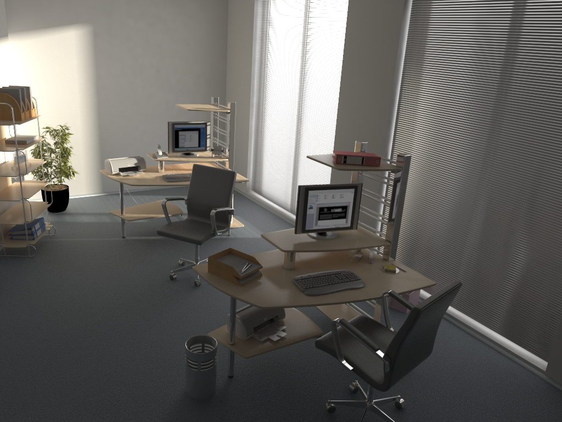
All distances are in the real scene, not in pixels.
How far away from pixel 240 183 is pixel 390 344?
527cm

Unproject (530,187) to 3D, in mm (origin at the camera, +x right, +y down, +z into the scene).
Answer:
(1890, -176, 3680)

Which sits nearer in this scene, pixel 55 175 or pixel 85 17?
pixel 85 17

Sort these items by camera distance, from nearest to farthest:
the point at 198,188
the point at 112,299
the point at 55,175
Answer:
the point at 112,299 < the point at 198,188 < the point at 55,175

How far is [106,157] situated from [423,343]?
5.52 m

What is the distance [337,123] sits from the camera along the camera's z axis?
5424 mm

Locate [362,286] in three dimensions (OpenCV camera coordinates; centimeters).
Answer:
(56, 51, 332)

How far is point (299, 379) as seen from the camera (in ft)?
11.5

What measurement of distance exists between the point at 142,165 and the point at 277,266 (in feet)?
9.28

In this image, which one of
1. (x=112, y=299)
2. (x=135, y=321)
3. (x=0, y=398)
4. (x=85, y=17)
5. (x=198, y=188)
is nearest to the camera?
(x=0, y=398)

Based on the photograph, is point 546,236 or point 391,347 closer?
point 391,347

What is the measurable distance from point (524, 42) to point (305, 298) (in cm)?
248

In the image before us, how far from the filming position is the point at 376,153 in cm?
496

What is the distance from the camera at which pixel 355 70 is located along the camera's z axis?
5059mm

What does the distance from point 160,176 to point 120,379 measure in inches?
107

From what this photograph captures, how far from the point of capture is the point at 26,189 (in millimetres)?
5144

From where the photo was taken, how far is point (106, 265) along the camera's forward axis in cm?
498

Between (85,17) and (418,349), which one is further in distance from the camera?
(85,17)

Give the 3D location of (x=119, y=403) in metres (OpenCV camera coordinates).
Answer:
(-1.05, 1.25, 3.16)

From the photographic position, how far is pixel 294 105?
6.42 metres

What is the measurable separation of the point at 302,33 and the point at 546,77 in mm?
3273

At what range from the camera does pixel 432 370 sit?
3698 millimetres

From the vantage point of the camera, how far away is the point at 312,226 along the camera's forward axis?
364 centimetres
